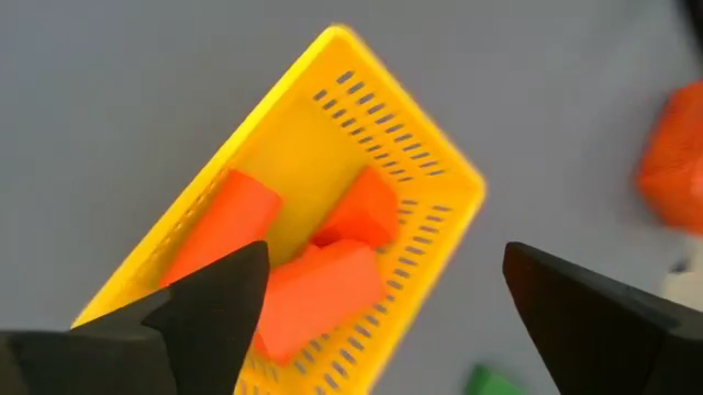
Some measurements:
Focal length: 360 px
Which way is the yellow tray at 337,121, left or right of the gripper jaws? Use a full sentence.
From the hand's current position, the yellow tray at 337,121 is to the left.

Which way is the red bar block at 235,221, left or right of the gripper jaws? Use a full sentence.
From the hand's current position, the red bar block at 235,221 is to the left.

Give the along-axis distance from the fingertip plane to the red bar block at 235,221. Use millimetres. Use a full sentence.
To be level with the red bar block at 235,221, the gripper must still advance 48 millimetres.

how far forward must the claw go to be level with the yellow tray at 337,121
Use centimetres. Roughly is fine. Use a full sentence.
For the fingertips to be even with the yellow tray at 337,121, the arm must advance 11 centimetres.

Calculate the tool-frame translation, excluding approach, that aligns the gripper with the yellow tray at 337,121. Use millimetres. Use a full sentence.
To line the gripper up with the yellow tray at 337,121 in its own frame, it should move 20 millimetres to the left and 29 millimetres up.

